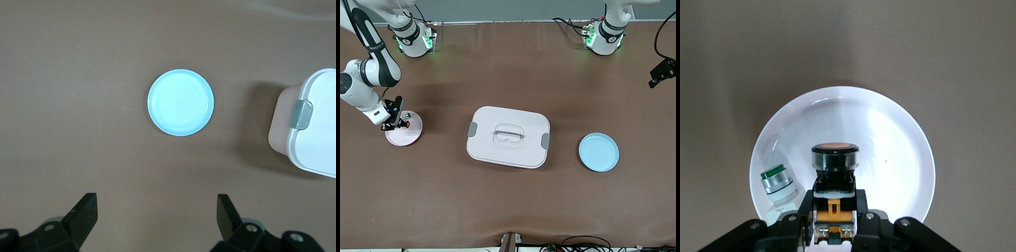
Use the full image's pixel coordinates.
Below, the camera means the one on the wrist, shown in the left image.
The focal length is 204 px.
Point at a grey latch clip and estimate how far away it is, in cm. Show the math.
Location: (302, 114)
Opposite edges: (297, 129), (305, 100)
Size in pixels = sqrt((305 - 297)**2 + (129 - 100)**2) = 30 px
Actual size ~ 6.8 cm
Depth = focal length * actual size / size in pixels = 204 * 6.8 / 30 = 46.2 cm
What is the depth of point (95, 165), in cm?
58.7
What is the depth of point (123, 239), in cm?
60.9
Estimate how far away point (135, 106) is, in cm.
58.2
